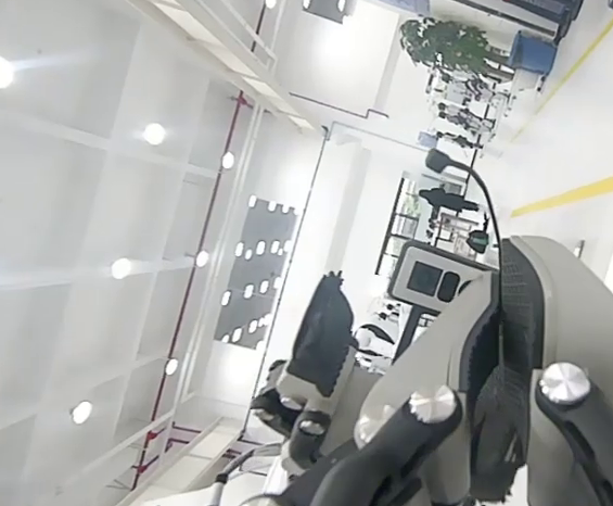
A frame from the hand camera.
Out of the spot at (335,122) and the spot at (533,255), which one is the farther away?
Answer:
the spot at (335,122)
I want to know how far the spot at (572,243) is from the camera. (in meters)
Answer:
2.74 m
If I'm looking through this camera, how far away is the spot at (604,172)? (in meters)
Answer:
2.48 m
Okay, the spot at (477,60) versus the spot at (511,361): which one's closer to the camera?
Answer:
the spot at (511,361)
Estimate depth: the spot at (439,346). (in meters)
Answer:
0.10 m
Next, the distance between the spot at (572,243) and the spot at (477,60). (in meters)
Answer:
3.31 m
